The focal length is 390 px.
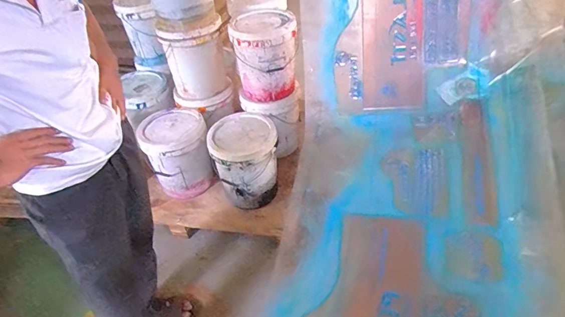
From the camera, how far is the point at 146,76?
7.030ft

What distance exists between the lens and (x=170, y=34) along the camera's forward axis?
66.28 inches

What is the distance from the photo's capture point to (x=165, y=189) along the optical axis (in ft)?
6.067

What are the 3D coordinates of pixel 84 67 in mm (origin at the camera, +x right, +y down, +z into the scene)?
(-449, -207, 890)

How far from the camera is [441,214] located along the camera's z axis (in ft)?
2.382

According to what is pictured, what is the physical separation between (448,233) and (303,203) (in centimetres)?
27.5

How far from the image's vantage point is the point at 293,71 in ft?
5.864

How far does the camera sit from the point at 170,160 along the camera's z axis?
172.5 centimetres

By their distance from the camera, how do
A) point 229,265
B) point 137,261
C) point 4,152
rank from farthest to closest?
point 229,265, point 137,261, point 4,152

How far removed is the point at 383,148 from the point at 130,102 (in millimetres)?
1578

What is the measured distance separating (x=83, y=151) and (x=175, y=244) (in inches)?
39.81

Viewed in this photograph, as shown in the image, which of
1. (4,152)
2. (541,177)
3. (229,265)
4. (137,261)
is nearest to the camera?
(541,177)

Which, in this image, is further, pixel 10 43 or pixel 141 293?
pixel 141 293

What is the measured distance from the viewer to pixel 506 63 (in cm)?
82.3

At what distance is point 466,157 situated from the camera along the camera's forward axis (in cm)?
77.5

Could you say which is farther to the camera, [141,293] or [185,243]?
[185,243]

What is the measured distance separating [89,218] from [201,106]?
3.176ft

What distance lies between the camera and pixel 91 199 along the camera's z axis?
1012 mm

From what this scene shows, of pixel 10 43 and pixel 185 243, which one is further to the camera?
pixel 185 243

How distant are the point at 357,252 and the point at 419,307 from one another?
0.454 feet

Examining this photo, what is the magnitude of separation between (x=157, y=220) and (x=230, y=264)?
40.6 cm

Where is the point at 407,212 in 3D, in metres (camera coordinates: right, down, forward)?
(0.236, 0.102, 0.742)

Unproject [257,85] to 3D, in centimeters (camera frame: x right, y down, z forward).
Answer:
(-11.4, -33.5, 180.3)
